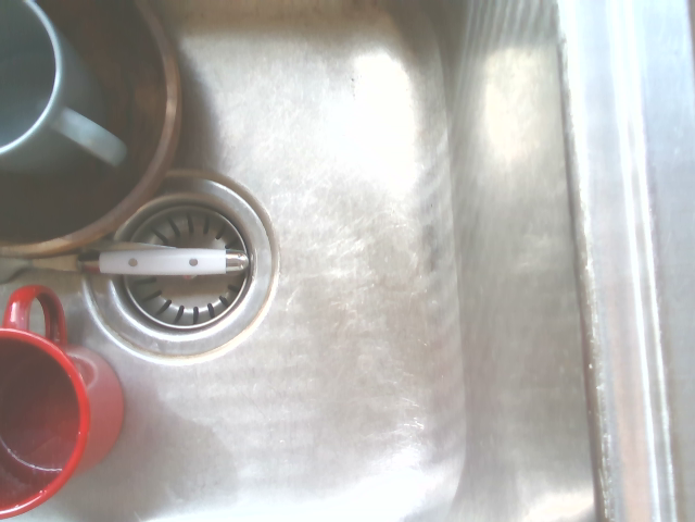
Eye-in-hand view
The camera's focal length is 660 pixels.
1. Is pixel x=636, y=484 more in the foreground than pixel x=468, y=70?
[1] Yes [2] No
1
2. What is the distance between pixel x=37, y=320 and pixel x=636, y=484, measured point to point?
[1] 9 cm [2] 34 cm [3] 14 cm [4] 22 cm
2
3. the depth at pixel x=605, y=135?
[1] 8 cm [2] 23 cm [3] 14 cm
2
